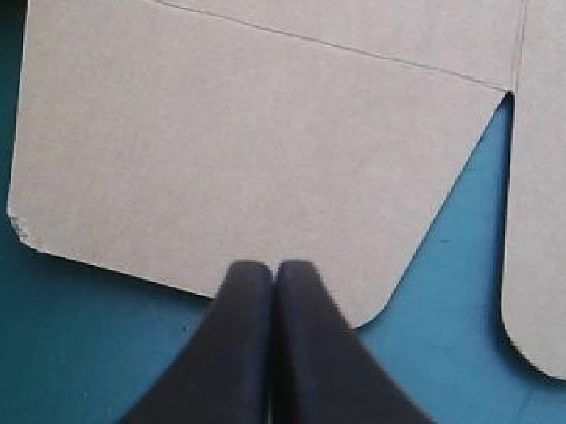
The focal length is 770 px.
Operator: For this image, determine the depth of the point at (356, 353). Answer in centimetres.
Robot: around 9.4 cm
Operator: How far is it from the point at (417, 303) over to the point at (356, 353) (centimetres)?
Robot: around 16.4 cm
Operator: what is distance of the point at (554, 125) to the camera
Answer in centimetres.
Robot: around 26.9 cm
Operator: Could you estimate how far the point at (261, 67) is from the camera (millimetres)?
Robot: around 277 mm
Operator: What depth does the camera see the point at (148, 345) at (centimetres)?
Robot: around 25.2 cm
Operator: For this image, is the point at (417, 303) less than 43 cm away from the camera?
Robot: yes
